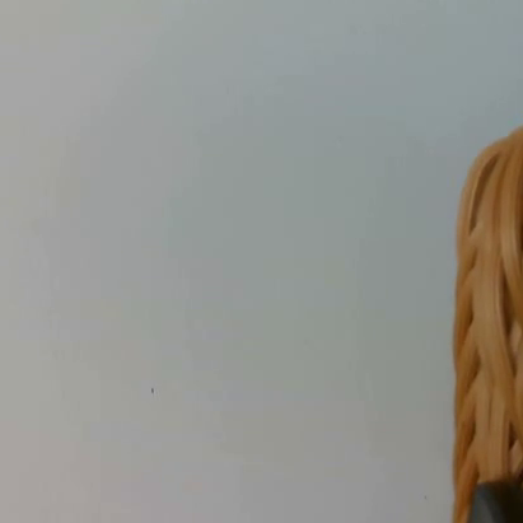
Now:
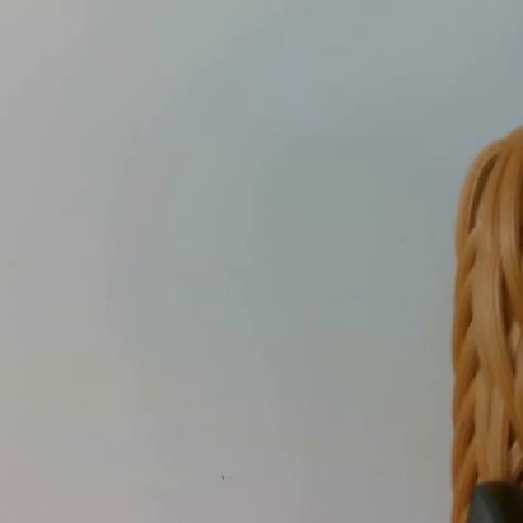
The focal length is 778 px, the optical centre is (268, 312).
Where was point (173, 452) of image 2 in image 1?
[108, 368]
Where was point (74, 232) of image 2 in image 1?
out of view
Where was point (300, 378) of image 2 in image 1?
[242, 290]
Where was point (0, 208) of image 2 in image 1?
out of view
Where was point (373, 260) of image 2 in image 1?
[318, 165]
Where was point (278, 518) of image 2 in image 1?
[220, 433]
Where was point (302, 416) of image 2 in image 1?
[244, 329]
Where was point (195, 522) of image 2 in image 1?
[133, 439]
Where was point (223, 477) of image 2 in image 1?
[162, 393]
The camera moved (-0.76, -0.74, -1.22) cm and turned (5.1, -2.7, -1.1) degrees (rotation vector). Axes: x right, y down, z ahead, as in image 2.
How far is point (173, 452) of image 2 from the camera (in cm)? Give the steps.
Match in image 1: (108, 368)
Lens distortion: small
Without the rotation = (108, 368) rotated by (-5.1, 2.7, 1.1) degrees = (143, 435)
Parallax in x = 143 - 173 = -30 px
Pixels from centre = 143 - 268 = -125 px
Depth = (focal length * move right - pixels from centre * move ahead) / parallax = (778 * (-0.76) - (-125) * (-1.22)) / (-30) = (-591.28 - 152.5) / (-30) = -743.78 / (-30) = 24.8 cm
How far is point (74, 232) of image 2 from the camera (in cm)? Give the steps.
Match in image 1: out of view, so can't triangulate
Estimated depth ≈ 24.8 cm
